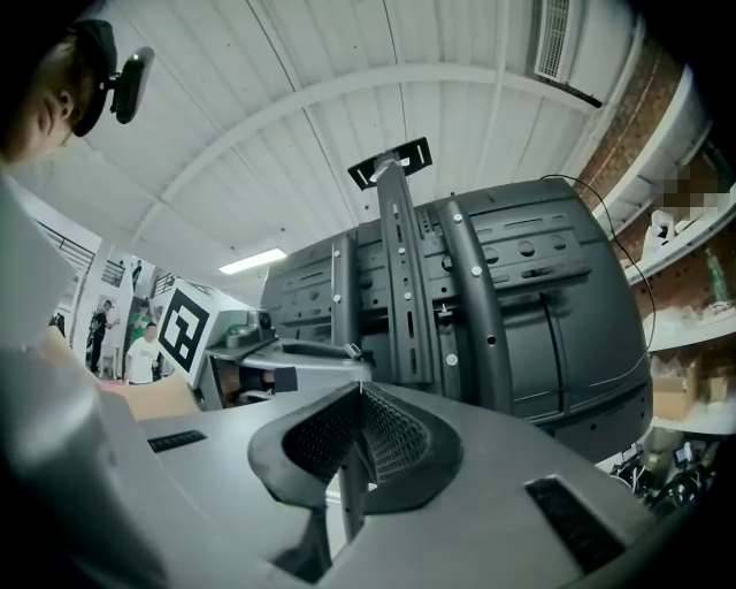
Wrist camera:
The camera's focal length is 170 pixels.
Prompt: Estimate the real-world distance between the spot at pixel (385, 165) and the spot at pixel (468, 177). Reply in plain English.
Response: It comes to 1.73m.

Prompt: Say how far the spot at pixel (368, 185) is from the spot at pixel (330, 192). Reply in plain English.
Response: Around 1.35m.

Prompt: distance from camera to the spot at pixel (385, 165)? Reply in plain English.
Response: That's 0.39m.

Prompt: Compare the depth of the spot at pixel (209, 272) and the spot at pixel (330, 192). Which is farther? Reply in plain English.
Response: The spot at pixel (209, 272) is more distant.

Prompt: How far is it from the spot at pixel (209, 272) over to the spot at pixel (380, 134)? Reply in plain English.
Response: It's about 3.71m.

Prompt: How far is the spot at pixel (468, 177) from where the picture was taken? Reply in plain English.
Response: I'd estimate 1.46m.

Prompt: what's the gap in depth from the spot at pixel (368, 185) to the spot at pixel (380, 134)
Reply in plain English.
Response: By about 0.55m.

